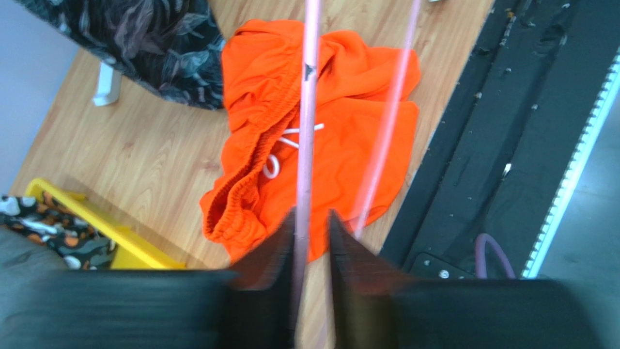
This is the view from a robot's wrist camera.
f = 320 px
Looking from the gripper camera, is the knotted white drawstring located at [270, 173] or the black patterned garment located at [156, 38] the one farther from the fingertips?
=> the black patterned garment
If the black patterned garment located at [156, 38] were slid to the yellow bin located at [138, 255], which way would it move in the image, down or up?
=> down
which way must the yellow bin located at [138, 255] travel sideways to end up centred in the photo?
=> right
